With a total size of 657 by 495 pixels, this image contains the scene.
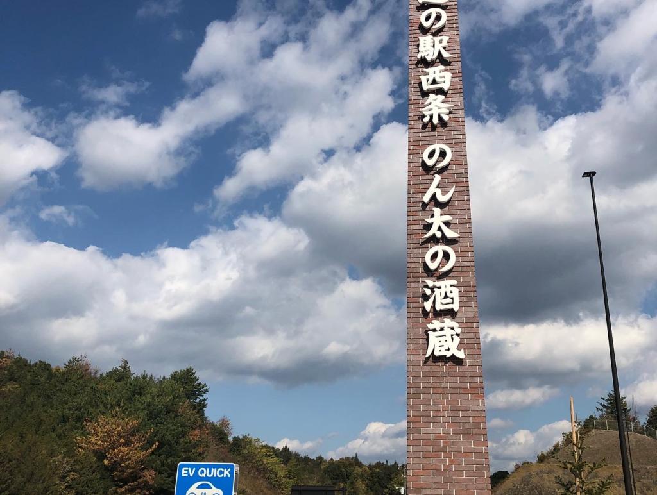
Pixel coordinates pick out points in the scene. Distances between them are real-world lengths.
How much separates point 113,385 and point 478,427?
2345 inches

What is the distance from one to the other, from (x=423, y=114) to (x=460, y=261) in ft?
15.4

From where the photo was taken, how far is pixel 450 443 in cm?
1373

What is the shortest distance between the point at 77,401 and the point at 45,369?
82.9 ft

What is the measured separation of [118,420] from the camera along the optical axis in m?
47.3

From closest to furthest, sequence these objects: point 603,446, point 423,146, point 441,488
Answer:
point 441,488, point 423,146, point 603,446

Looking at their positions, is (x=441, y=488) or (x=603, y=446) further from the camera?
(x=603, y=446)

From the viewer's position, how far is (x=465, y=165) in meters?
16.3

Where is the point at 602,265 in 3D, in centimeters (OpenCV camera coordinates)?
(1184, 76, 2495)

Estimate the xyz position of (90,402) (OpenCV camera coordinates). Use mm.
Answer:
(-22344, 14565, 54219)

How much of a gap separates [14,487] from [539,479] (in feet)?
133

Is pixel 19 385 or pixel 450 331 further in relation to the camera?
pixel 19 385

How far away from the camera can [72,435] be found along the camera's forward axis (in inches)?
1886

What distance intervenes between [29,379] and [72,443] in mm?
27660

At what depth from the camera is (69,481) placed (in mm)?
39188

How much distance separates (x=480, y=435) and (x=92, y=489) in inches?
1465

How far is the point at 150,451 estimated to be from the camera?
4859 cm

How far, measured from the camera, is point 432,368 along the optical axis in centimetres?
1447

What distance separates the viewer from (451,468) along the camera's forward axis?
13570mm

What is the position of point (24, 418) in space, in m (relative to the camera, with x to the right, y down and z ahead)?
(-26.13, 14.67, 49.50)

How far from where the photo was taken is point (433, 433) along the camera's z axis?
45.6ft

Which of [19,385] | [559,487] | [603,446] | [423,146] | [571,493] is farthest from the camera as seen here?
[19,385]

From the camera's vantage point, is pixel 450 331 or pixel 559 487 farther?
pixel 559 487
